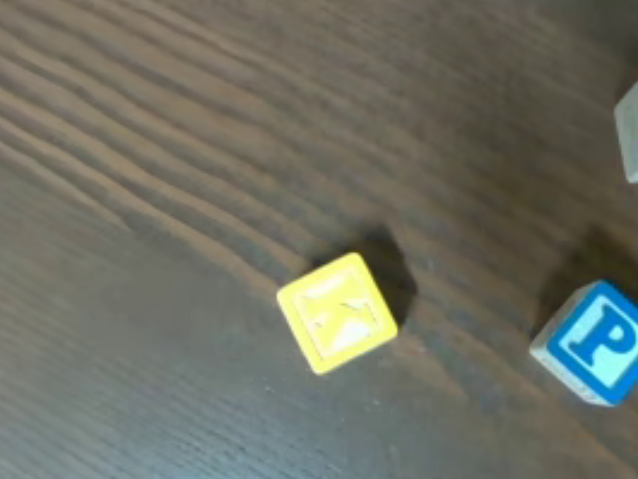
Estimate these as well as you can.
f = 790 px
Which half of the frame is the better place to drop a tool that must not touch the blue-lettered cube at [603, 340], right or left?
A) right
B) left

B

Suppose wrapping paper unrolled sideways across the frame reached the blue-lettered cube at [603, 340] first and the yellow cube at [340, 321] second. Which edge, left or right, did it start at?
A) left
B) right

B

